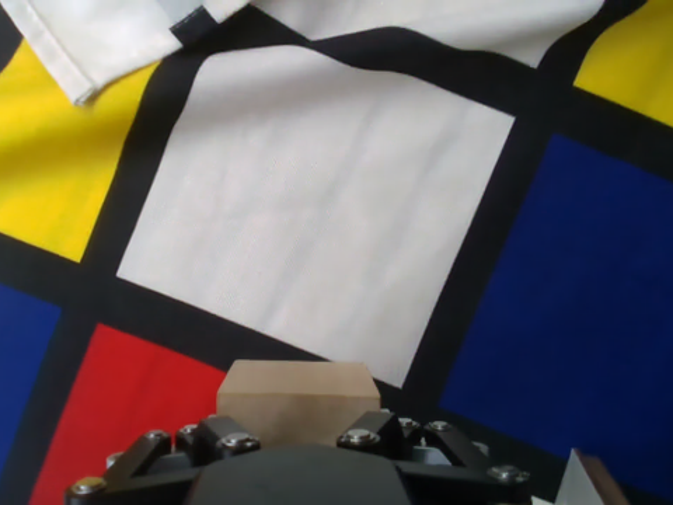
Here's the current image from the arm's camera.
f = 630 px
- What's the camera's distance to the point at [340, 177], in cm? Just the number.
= 33.8
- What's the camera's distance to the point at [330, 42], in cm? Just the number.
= 32.9
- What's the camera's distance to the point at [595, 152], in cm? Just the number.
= 34.2
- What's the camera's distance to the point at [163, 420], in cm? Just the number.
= 34.3
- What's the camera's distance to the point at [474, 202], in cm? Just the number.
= 34.1
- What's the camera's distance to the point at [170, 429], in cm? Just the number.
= 34.3
